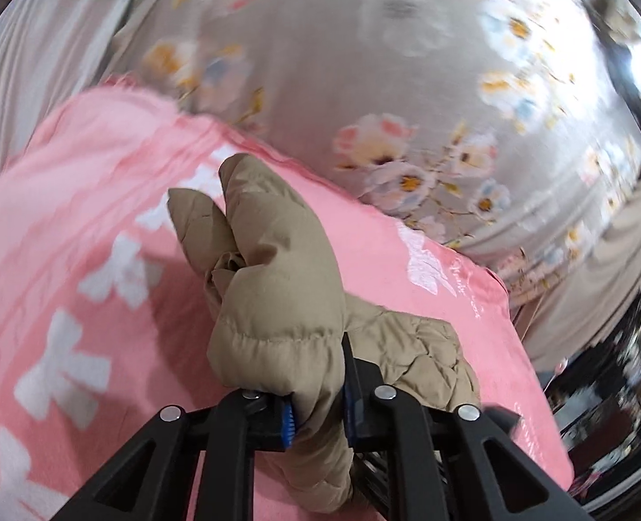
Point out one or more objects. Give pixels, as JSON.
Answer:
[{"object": "tan quilted jacket", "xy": [275, 291]}]

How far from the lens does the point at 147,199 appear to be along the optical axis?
0.39 m

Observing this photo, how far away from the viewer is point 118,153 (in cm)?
38.4

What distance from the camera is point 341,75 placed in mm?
514

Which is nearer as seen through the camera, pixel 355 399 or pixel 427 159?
pixel 355 399

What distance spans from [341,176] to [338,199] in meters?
0.07

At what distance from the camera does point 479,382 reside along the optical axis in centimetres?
47.5

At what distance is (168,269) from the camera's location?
1.009 feet

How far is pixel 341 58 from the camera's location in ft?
1.59

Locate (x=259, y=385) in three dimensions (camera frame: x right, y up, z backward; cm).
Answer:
(-1.9, -3.9, -7.8)

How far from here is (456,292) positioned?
2.527ft

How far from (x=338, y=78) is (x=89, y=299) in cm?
62.2

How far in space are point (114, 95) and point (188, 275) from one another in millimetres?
499

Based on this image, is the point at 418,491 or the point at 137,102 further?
the point at 137,102

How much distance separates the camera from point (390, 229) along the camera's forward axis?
2.593 feet

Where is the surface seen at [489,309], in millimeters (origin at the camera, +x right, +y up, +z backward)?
(599, -170, -822)

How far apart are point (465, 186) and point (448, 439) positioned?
861 millimetres

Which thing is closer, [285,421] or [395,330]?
[285,421]
